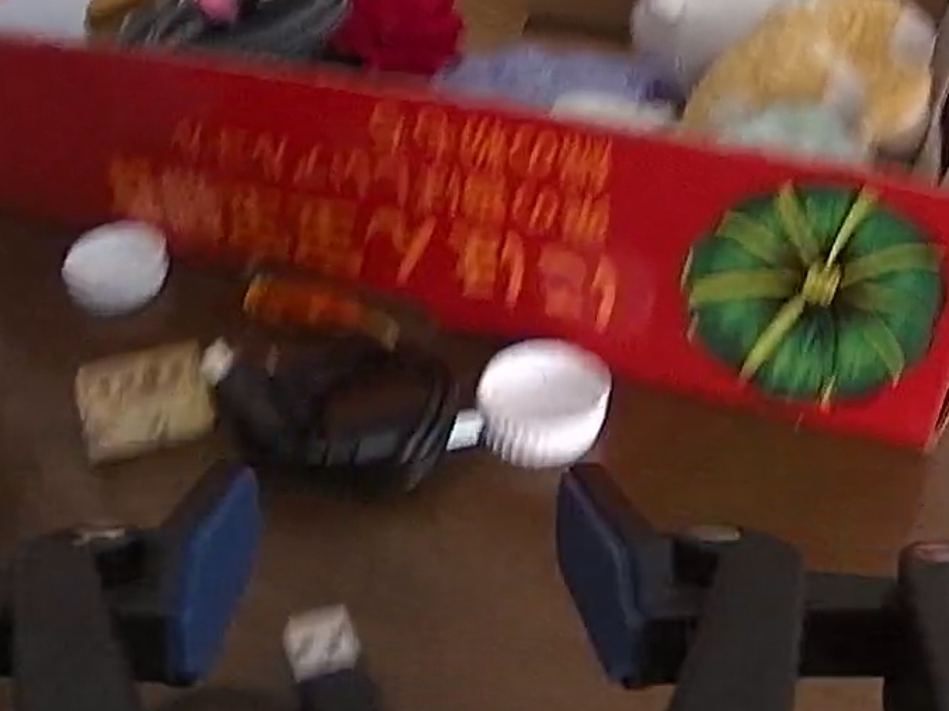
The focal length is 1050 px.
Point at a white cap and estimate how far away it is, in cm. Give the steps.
Pixel: (541, 386)
Endpoints: (478, 382), (603, 428)
Size in the image = sqrt((603 - 478)**2 + (428 - 382)**2) = 133 px
Real size ~ 3.1 cm
Distance = focal length * real size / size in the image = 1050 * 3.1 / 133 = 24.5 cm
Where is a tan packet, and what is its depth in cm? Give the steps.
Pixel: (145, 421)
Endpoints: (80, 417), (207, 390)
Size in the image = sqrt((207 - 80)**2 + (417 - 390)**2) = 130 px
Real size ~ 3.1 cm
Distance = focal length * real size / size in the image = 1050 * 3.1 / 130 = 25.0 cm
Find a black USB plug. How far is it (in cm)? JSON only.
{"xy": [330, 673], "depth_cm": 17.5}
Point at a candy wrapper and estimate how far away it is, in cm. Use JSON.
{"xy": [316, 309], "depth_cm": 26.8}
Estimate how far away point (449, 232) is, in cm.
25.2
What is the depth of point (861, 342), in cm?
21.6
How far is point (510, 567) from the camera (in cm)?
20.6
